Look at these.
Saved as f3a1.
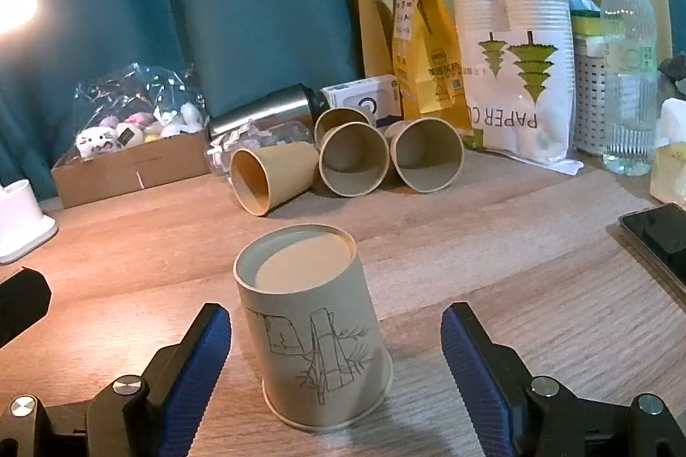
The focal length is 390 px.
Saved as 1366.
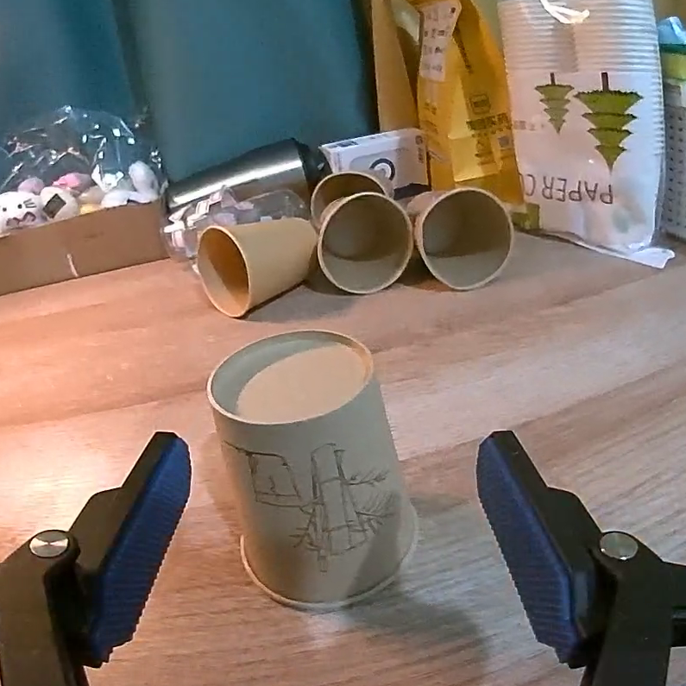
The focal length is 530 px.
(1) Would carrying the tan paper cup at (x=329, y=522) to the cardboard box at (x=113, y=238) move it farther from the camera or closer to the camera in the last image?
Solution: Farther
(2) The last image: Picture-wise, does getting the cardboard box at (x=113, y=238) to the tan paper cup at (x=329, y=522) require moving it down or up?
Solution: Down
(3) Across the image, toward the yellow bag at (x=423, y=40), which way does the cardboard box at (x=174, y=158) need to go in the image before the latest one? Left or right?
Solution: Right
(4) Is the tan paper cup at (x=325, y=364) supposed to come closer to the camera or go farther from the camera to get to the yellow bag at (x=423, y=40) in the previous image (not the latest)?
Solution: Farther
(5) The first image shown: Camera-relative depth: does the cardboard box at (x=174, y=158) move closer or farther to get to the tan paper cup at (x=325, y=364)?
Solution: Closer
